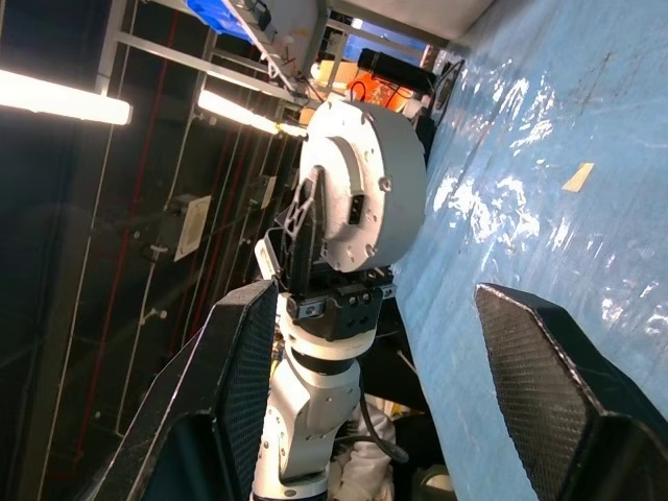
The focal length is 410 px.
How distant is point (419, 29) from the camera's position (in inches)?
45.31

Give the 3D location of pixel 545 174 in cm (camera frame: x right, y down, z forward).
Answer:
(20.6, -7.4, 39.1)

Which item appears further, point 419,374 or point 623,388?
point 419,374

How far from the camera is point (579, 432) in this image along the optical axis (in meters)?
0.06

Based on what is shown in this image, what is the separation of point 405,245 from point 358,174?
0.04 meters

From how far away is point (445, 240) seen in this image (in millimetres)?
607

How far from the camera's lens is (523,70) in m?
0.54

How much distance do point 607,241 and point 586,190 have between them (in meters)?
0.06

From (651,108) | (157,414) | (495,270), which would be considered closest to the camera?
(157,414)

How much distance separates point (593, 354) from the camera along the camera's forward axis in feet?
0.22

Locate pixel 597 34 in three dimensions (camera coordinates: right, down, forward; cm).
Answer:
(25.7, -20.9, 39.2)

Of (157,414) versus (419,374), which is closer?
(157,414)

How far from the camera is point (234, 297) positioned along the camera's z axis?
85mm

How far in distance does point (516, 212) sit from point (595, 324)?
0.610 ft

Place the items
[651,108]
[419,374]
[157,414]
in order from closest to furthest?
[157,414], [651,108], [419,374]

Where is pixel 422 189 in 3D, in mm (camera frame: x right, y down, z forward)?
(40, -27, 177)

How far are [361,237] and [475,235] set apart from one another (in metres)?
0.35

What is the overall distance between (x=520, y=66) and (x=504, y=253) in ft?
1.02

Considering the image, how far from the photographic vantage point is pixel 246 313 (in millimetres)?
78

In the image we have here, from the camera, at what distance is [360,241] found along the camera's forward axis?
19.2cm

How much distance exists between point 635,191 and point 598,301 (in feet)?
0.25

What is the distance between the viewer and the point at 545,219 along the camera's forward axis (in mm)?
362

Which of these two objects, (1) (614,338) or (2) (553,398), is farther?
(1) (614,338)
